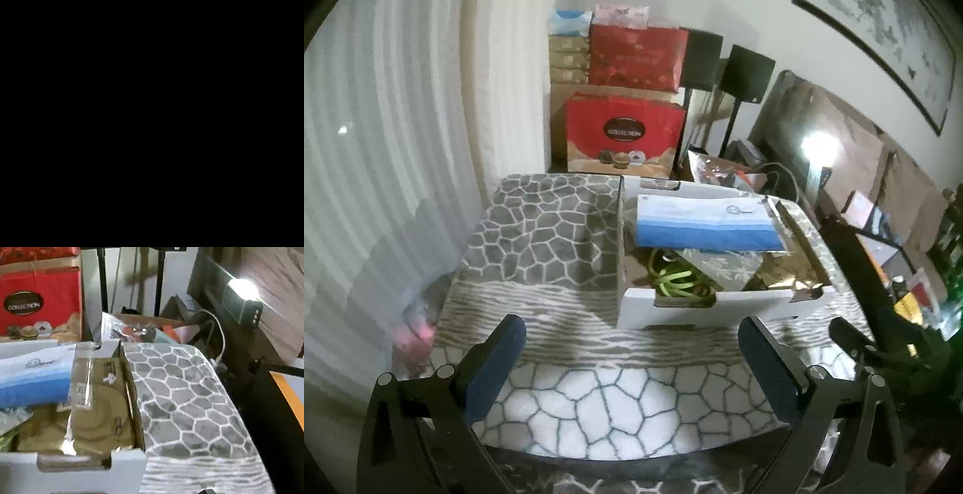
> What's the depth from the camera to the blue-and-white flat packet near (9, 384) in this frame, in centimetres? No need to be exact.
about 23 cm
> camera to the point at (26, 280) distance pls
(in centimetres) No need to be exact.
about 60 cm
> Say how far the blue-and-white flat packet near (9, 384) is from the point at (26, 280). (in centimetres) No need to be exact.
about 49 cm
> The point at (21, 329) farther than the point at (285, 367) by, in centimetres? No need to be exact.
about 31 cm
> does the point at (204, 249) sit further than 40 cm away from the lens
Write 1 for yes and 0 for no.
1
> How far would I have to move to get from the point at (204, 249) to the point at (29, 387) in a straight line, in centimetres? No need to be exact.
about 108 cm
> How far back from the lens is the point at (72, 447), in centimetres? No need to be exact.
about 18 cm
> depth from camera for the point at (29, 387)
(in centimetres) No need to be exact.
about 23 cm
